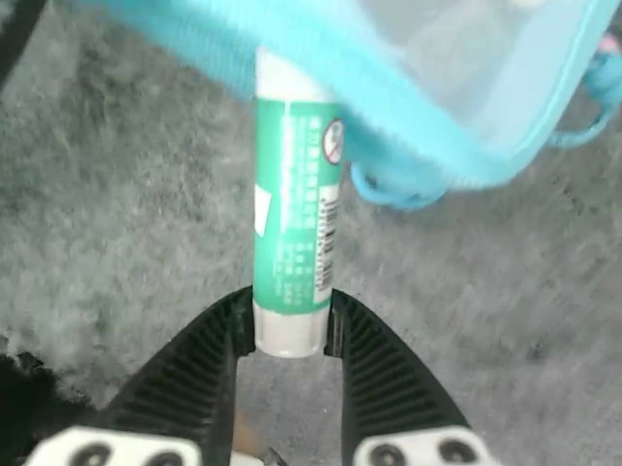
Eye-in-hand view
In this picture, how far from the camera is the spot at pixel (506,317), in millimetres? Roughly 223mm
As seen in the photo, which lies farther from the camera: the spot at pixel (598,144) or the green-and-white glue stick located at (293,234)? The spot at pixel (598,144)
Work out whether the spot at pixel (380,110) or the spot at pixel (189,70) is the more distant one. The spot at pixel (189,70)
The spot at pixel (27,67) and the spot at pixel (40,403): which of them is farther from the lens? The spot at pixel (40,403)
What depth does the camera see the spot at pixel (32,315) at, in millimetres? Roughly 223mm
